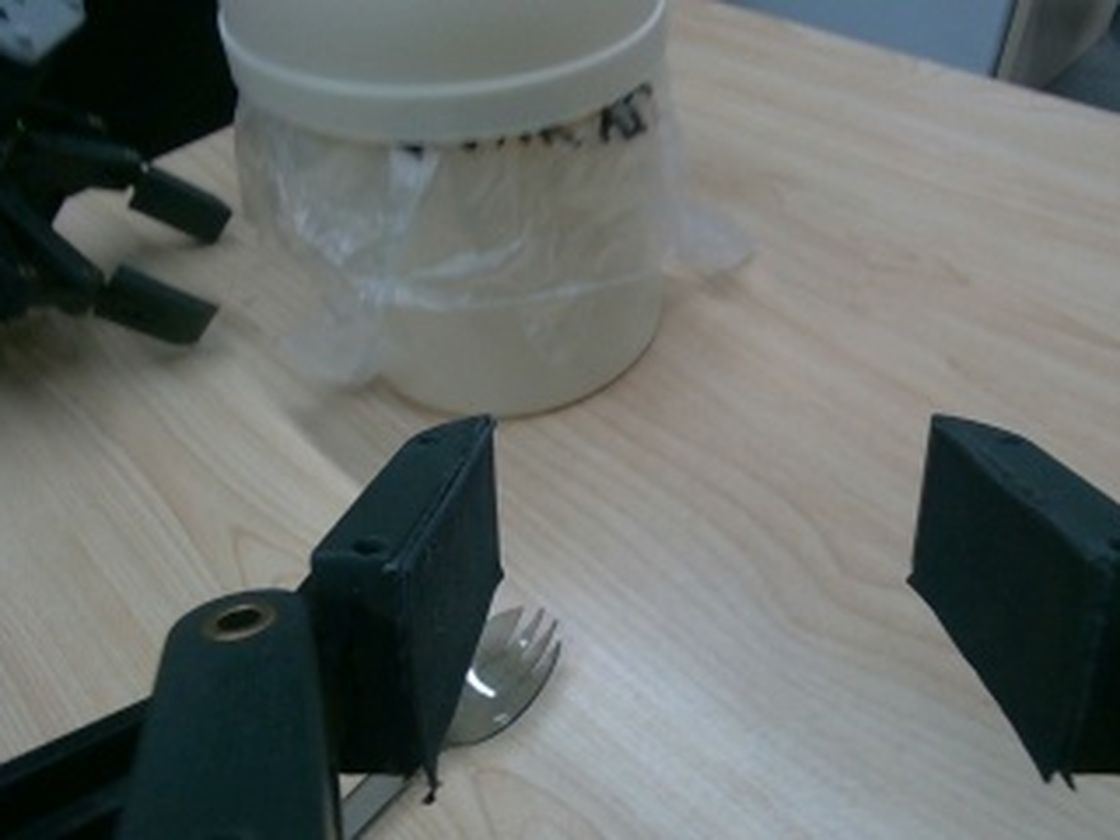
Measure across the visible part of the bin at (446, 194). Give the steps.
Actual size ≈ 14.2 cm
Edge pixels: (243, 208), (666, 208)
Size in pixels = 666 − 243 = 423 px
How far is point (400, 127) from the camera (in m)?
0.20
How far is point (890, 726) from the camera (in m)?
0.22
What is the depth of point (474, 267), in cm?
23.5
